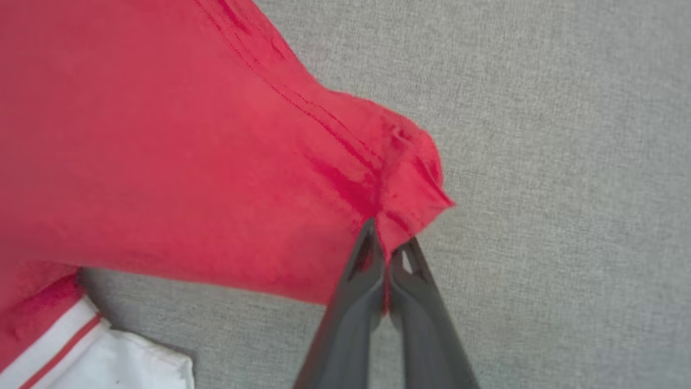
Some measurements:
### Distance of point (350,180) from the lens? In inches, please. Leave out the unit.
6.5

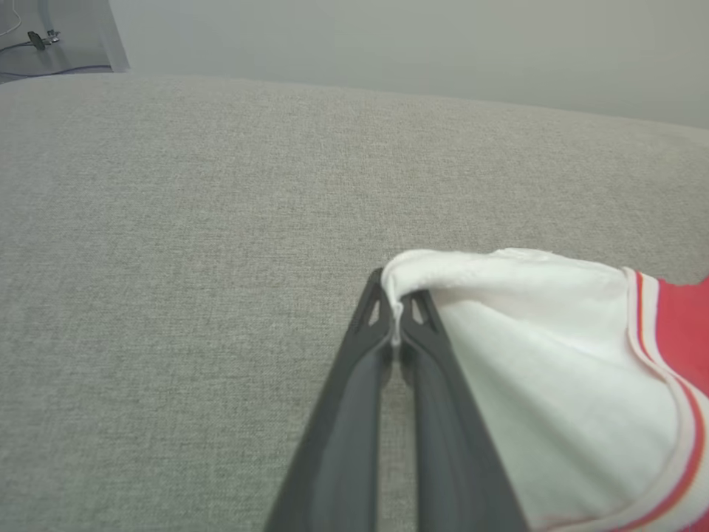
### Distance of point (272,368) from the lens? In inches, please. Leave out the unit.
6.2

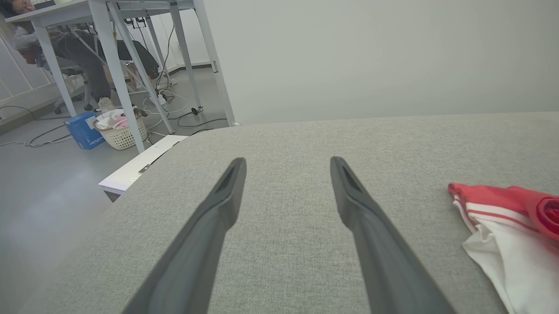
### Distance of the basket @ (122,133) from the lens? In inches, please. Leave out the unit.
48.2

